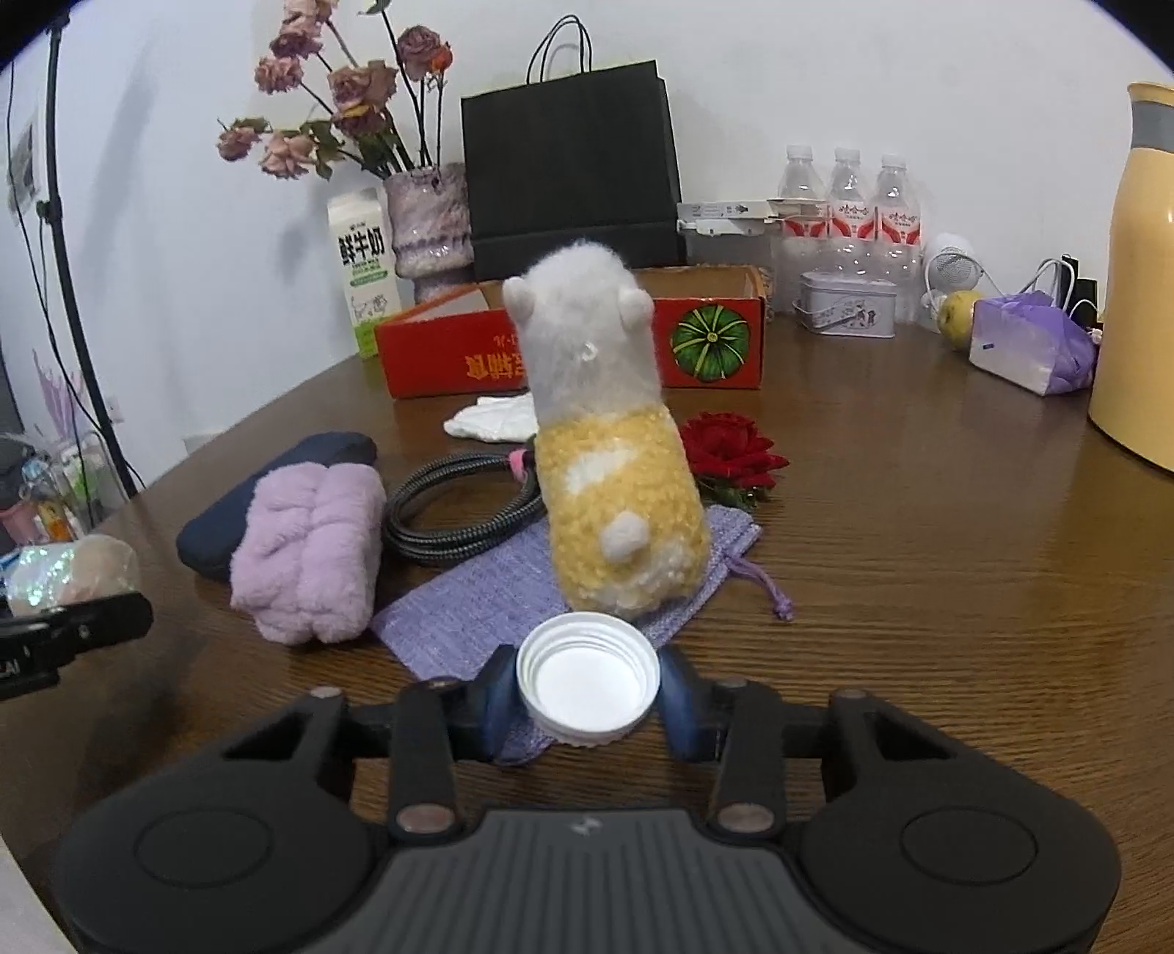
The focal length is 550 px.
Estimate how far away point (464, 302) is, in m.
0.577
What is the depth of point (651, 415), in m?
0.196
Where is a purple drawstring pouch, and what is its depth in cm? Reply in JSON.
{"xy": [500, 588], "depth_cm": 21.5}
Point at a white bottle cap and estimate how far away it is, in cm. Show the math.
Pixel: (588, 679)
Edges: (525, 702), (656, 650)
Size in the image = √((656 − 525)² + (702 − 650)²) = 141 px
Actual size ≈ 3.7 cm
Distance from the camera = focal length × actual size / size in the image = 550 × 3.7 / 141 = 14.4 cm
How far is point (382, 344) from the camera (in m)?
0.436
